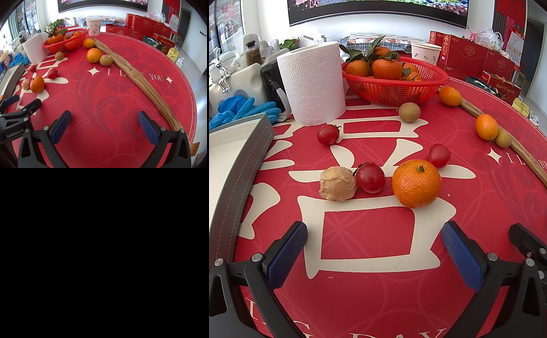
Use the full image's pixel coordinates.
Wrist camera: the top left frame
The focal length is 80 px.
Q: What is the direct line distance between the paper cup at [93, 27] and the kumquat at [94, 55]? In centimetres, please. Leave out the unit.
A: 21.9
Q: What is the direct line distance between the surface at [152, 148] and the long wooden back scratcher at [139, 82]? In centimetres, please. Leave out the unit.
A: 11.7
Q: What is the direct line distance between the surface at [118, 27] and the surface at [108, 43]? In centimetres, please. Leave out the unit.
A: 110.8
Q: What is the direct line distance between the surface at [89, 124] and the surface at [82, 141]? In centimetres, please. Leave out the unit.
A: 2.8
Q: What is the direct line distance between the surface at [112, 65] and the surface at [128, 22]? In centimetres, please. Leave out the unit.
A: 136.3
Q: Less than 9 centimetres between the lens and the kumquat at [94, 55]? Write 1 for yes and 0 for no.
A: 0
